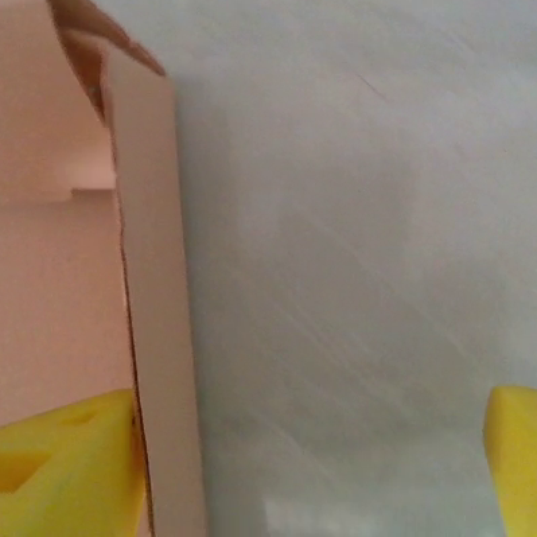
in gripper frame, up/down to the paper box seen at <35, 268>? Give it in cm. Reply in plain English.

The paper box seen at <35, 268> is 0.6 cm up.

how far forward must the claw go to be level with the paper box seen at <35, 268>
Give it in cm. Reply in plain English.

3.9 cm forward.

Could you tell me how far to the left or right the paper box seen at <35, 268> is from the fingers? Give it in cm. Reply in plain English.

6.7 cm to the left or so.

